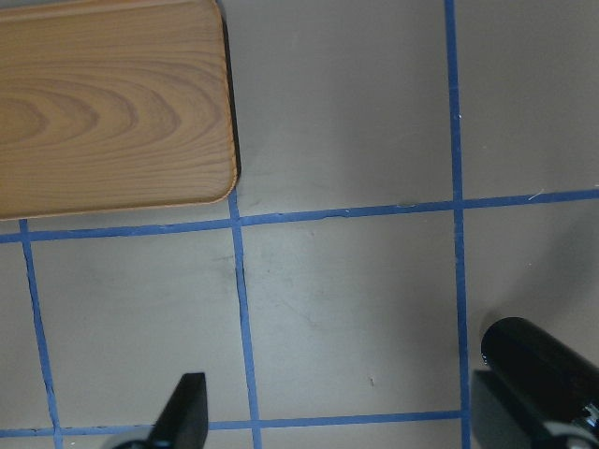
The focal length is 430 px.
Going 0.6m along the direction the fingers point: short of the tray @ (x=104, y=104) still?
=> no
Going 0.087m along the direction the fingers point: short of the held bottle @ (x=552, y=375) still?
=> yes
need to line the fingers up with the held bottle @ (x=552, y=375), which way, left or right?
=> right
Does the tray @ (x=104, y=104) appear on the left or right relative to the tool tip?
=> left
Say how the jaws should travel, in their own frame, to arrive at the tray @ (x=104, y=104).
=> 0.226m to the left / 0.156m up / 0.323m forward
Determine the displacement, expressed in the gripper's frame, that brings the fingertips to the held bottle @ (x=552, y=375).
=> 0.183m to the right / 0.078m down / 0.169m forward
